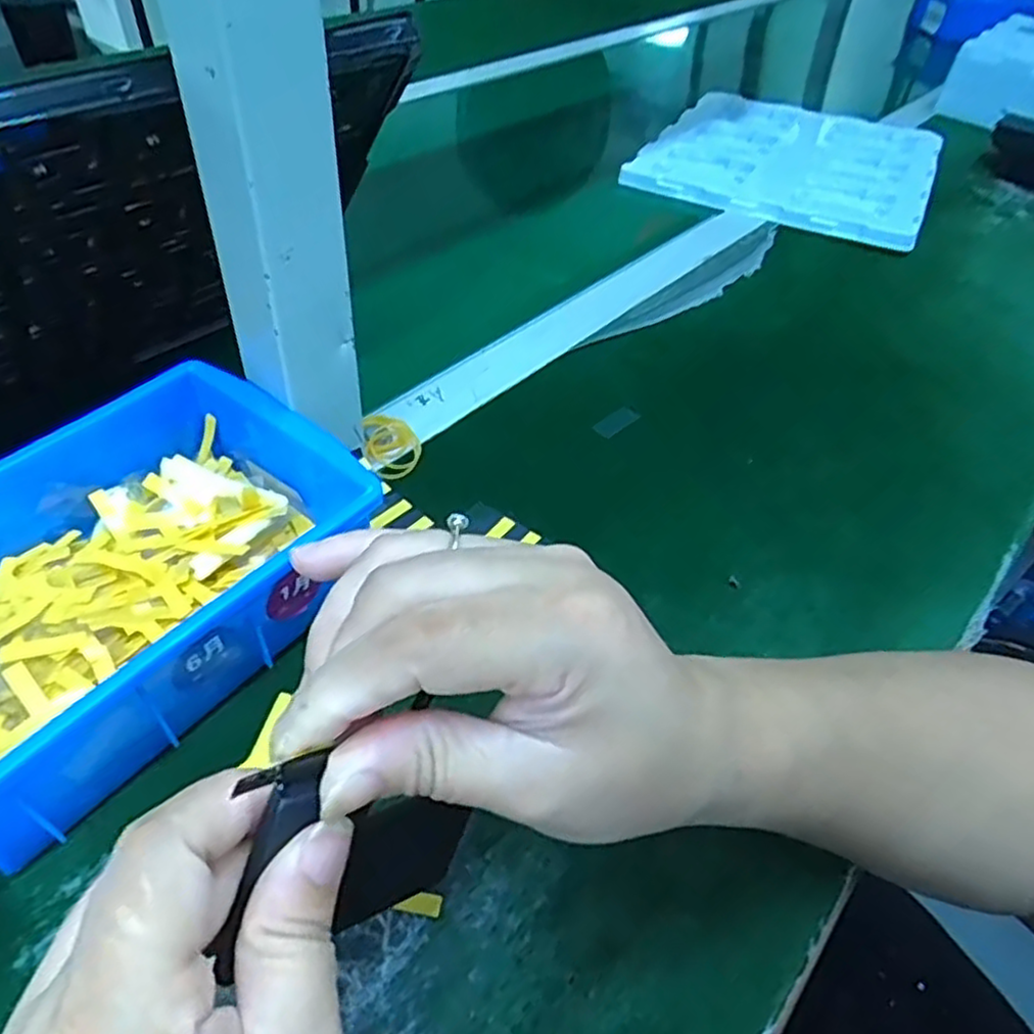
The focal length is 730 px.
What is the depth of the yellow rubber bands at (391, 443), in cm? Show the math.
Edge pixels: (390, 415), (390, 481)
Actual span ≈ 3.8 cm
Span in pixels = 481 - 415 = 66 px
Distance = focal length × actual span / span in pixels = 730 × 3.8 / 66 = 42.0 cm
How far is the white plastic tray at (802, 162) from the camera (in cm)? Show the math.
Edge pixels: (638, 151), (925, 215)
Actual span ≈ 30.7 cm
Span in pixels = √((925 - 638)² + (215 - 151)²) = 294 px
Distance = focal length × actual span / span in pixels = 730 × 30.7 / 294 = 76.2 cm
